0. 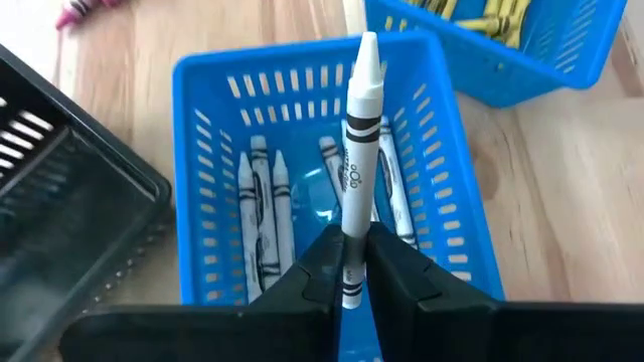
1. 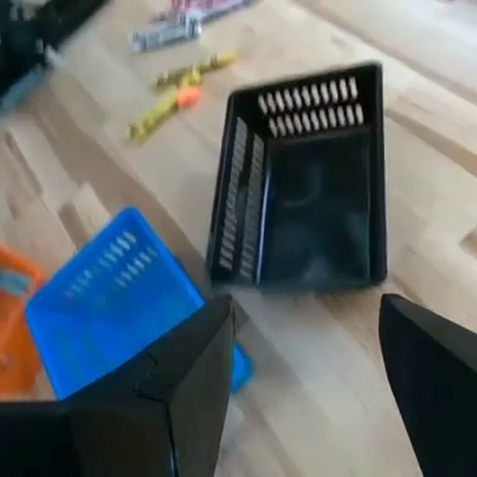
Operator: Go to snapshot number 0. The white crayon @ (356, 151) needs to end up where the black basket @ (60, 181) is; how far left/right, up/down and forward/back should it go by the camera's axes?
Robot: 15.4 cm left, 0.7 cm down and 10.0 cm forward
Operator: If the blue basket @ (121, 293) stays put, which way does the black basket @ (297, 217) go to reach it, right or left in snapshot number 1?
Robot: left
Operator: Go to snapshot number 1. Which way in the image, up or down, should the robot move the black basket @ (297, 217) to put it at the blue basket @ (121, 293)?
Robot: down
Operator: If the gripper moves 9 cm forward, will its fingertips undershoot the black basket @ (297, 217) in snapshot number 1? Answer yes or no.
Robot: yes
